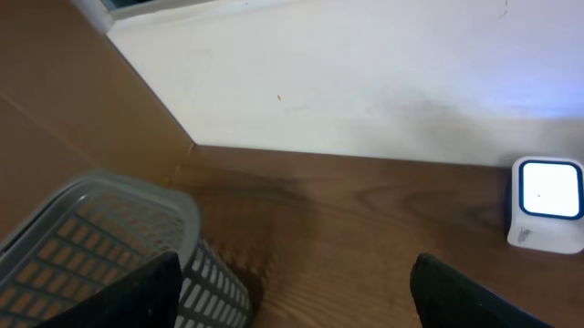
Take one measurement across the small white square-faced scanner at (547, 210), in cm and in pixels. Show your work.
True size ≈ 13.8 cm
Endpoints: (545, 250), (551, 157)
Size in the image = √((551 - 545)² + (250 - 157)²) = 93 px
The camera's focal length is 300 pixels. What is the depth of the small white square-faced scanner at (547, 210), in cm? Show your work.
Distance from the camera = focal length × true size / size in the image = 300 × 13.8 / 93 = 44.5 cm
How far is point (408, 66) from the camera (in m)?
0.452
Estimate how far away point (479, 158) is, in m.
0.553
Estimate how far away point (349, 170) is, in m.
0.652
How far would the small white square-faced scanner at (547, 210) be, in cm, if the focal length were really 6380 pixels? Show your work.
Distance from the camera = focal length × true size / size in the image = 6380 × 13.8 / 93 = 946.7 cm
